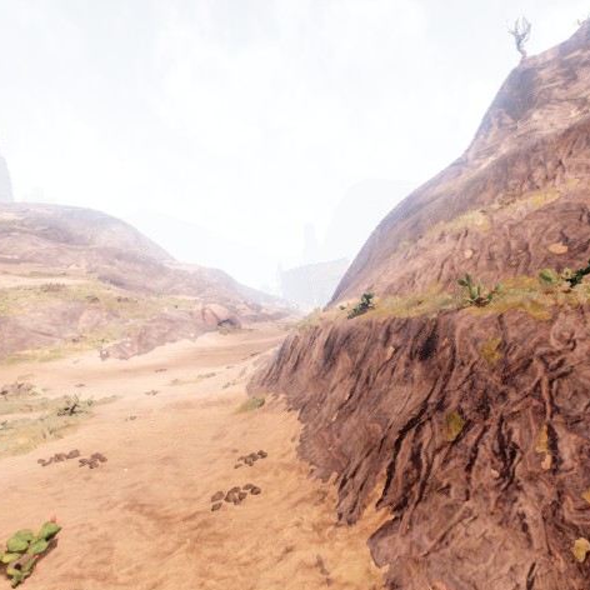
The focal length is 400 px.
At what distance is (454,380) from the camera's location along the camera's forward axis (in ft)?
17.2

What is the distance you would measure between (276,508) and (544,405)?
3.69 meters

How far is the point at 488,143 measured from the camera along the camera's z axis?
107 feet

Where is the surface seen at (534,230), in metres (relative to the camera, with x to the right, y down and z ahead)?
(5.70, -1.50, 9.44)

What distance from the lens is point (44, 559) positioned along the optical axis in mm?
5062

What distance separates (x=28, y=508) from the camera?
6.61 meters

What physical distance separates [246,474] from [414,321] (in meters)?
4.19

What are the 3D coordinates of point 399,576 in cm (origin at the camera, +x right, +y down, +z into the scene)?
(94, 254, 342)

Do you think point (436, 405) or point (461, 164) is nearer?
point (436, 405)

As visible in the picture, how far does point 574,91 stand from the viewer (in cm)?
2838

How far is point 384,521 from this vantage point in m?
4.09

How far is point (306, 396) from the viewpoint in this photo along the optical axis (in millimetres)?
9005

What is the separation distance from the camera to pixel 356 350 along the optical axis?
888 centimetres

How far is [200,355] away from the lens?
2670 cm

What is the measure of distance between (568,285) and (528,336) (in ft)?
3.62

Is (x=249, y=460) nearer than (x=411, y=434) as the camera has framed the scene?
No

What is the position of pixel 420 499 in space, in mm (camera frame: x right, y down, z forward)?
(1310, 2136, 3993)

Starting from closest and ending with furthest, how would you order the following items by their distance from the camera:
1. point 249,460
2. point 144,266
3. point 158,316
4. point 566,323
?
point 566,323 → point 249,460 → point 158,316 → point 144,266

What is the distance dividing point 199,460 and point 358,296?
7.87 meters

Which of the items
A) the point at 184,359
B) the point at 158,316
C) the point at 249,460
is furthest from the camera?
the point at 158,316

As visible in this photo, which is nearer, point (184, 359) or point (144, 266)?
point (184, 359)

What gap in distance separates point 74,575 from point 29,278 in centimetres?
4584

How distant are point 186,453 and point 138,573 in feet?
12.7
